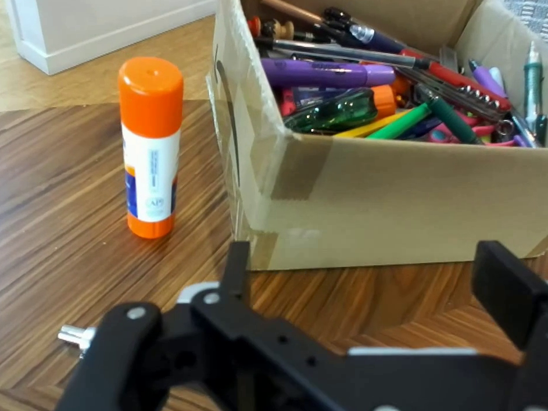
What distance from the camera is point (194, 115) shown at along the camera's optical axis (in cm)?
33.6

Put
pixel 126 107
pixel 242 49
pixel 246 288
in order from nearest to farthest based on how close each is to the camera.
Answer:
pixel 246 288 < pixel 126 107 < pixel 242 49

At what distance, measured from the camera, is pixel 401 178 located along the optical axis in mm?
207

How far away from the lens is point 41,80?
72.81 inches

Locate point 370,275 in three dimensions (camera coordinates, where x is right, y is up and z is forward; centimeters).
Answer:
(6.2, -4.5, 27.1)

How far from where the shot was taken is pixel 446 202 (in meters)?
0.231

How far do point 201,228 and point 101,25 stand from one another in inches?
83.12

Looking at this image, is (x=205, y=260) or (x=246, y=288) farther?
(x=205, y=260)

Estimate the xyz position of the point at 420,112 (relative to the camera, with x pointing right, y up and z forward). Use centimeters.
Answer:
(10.0, 6.4, 29.1)

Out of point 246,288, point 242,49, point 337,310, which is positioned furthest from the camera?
point 337,310

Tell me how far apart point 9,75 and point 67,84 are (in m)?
0.221

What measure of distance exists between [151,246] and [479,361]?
19.6 centimetres

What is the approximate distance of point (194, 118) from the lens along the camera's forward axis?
334 mm

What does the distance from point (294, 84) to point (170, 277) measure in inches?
5.82

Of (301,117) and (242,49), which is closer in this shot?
(242,49)

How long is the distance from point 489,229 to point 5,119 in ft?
1.060

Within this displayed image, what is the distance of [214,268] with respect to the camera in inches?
9.81

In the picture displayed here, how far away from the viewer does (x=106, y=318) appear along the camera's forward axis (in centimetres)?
10.6

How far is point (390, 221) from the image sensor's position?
0.773 feet

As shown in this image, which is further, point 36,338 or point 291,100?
point 291,100

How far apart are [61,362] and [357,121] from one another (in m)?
0.200

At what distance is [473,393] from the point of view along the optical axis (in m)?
0.083

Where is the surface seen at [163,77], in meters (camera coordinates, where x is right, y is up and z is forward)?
(-0.047, 0.055, 0.184)
